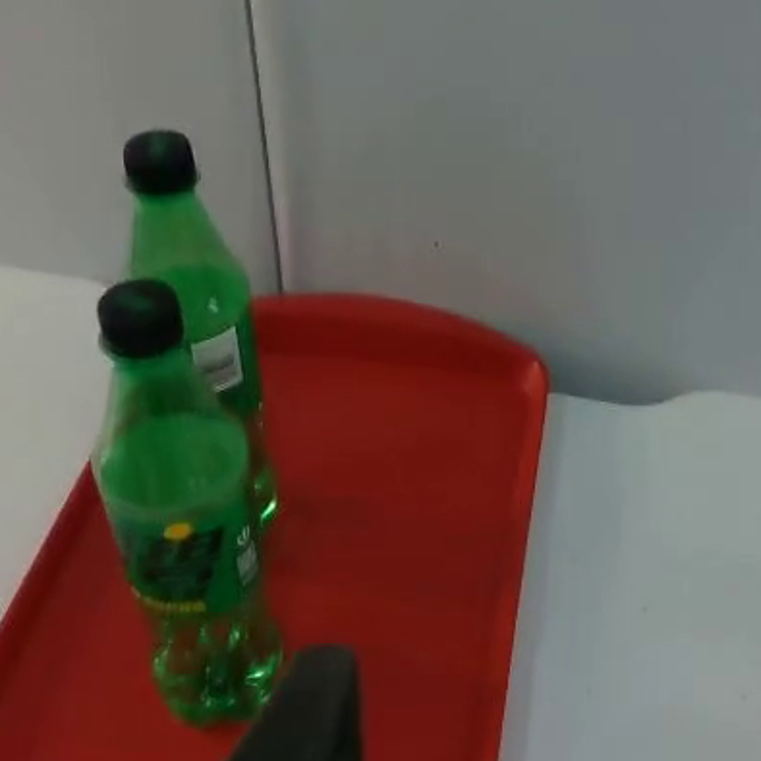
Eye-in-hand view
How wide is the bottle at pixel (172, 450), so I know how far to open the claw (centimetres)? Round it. About 6 centimetres
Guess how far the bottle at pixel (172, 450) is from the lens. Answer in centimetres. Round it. About 45 centimetres
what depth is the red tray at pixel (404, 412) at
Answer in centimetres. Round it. About 72 centimetres
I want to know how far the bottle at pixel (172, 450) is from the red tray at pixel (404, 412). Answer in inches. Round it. About 11 inches
